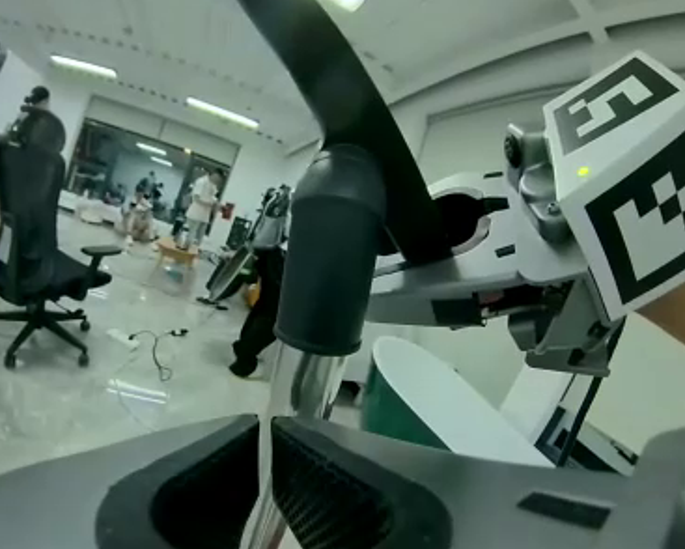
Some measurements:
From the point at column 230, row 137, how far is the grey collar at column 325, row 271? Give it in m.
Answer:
The segment joining the point at column 230, row 137 and the grey collar at column 325, row 271 has a length of 5.17 metres.
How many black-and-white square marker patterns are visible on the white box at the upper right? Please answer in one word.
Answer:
Two
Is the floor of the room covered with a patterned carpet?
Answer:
No, it is smooth and glossy.
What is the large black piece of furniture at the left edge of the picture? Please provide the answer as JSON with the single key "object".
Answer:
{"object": "office chair"}
